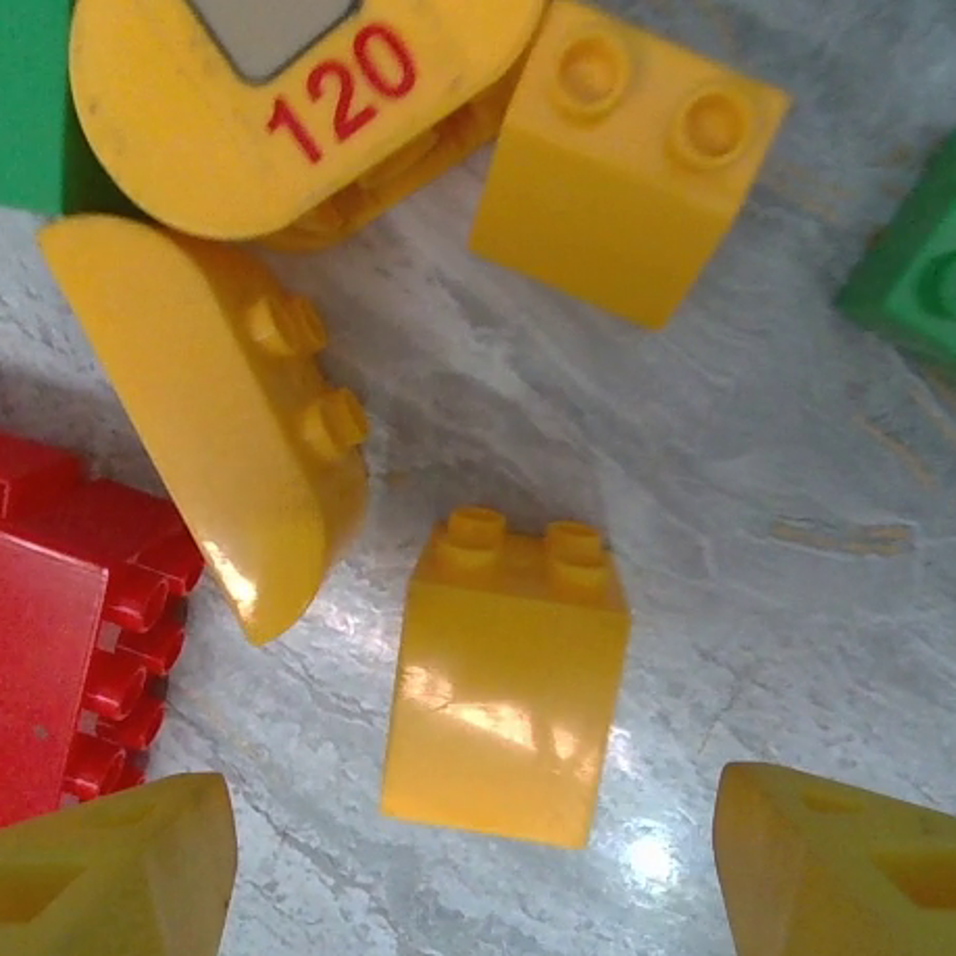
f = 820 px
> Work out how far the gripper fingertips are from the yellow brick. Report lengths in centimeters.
Around 2.3 cm
